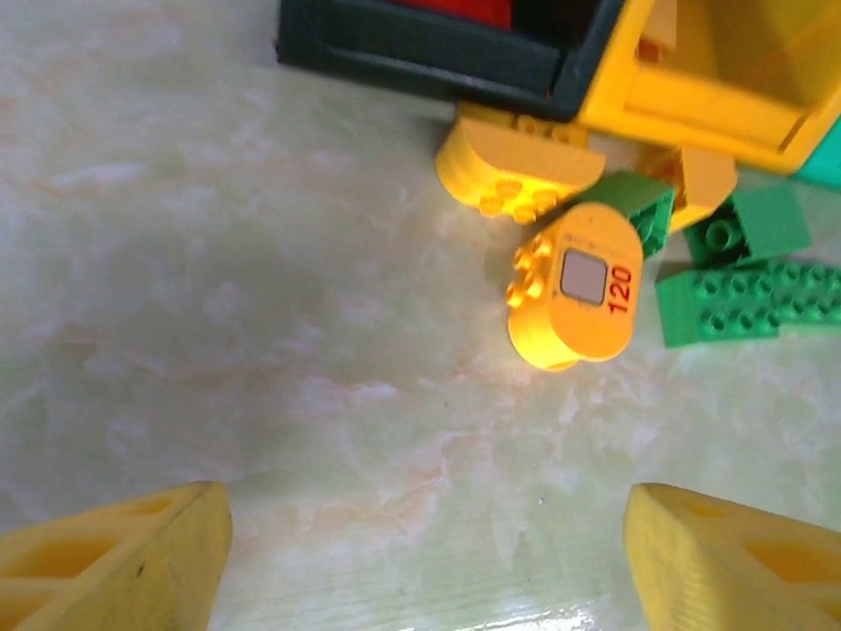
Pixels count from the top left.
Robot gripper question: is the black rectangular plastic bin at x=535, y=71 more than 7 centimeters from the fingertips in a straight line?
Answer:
yep
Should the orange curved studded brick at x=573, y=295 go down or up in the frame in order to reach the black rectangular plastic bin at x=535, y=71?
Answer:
up
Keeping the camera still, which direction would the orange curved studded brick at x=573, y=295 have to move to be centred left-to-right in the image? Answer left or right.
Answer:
left
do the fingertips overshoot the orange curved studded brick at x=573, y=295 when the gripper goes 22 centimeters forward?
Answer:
yep
